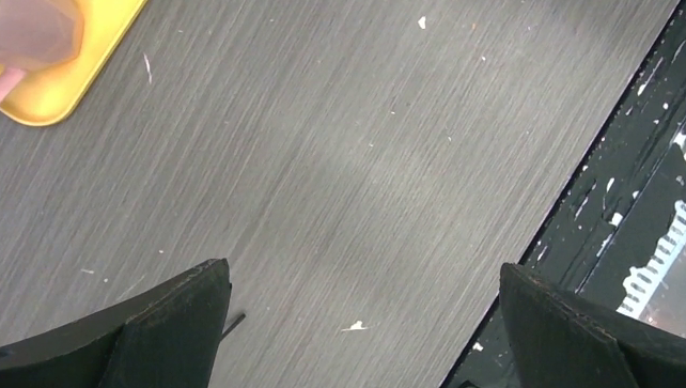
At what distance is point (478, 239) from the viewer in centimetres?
42.2

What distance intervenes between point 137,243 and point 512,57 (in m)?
0.376

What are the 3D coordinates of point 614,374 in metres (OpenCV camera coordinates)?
(0.047, 0.031, 0.075)

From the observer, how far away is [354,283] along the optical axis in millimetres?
424

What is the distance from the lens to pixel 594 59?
1.355 feet

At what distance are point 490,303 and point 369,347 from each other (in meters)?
0.123

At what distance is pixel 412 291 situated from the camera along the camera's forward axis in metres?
0.424

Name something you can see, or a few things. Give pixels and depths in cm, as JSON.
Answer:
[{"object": "black edge rail", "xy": [613, 221], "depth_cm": 42.0}, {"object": "yellow tray", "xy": [114, 17], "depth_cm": 40.5}]

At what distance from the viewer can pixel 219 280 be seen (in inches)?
5.55

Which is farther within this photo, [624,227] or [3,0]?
[624,227]

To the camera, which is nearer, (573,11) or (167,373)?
(167,373)

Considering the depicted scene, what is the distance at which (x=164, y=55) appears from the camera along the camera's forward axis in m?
0.411

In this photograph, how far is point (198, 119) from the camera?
1.358ft

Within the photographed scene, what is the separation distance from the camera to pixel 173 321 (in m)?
0.108

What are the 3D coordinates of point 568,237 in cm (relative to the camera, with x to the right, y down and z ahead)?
(21.3, 4.1, 42.1)

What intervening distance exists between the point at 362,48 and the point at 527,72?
0.494ft

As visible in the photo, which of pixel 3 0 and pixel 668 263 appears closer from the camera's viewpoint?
pixel 3 0

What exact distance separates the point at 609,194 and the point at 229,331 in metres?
0.373
